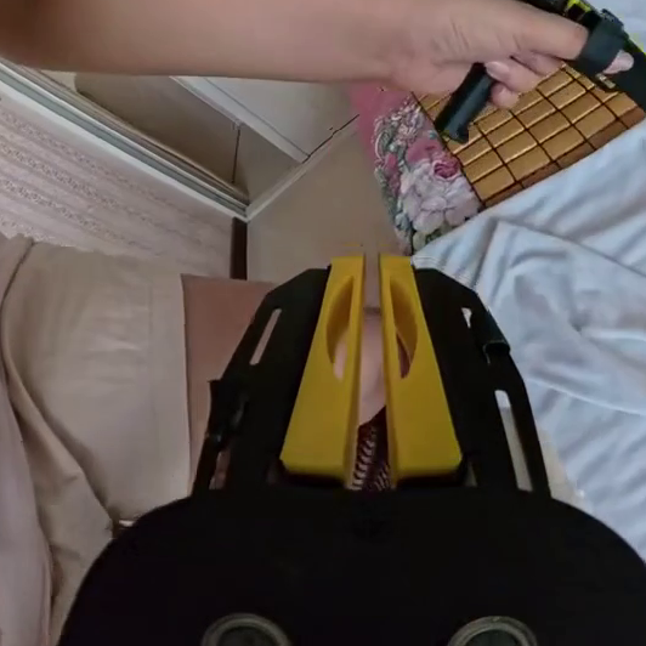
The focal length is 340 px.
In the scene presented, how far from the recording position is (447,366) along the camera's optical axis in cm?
7.7

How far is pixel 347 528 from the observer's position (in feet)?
0.165

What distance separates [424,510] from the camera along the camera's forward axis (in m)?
0.051

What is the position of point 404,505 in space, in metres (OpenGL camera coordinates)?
(0.012, -0.030, -0.052)

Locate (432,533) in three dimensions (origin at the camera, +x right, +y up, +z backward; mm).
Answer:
(16, -34, -48)

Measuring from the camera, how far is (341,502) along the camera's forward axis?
54 millimetres

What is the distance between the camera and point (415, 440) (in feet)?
0.217

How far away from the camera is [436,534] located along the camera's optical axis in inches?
1.86

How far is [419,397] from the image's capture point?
72mm

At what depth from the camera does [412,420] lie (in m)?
0.069

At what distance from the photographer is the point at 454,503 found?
0.166 ft

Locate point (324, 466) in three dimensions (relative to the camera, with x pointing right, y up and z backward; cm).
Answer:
(0.0, -2.8, -6.5)
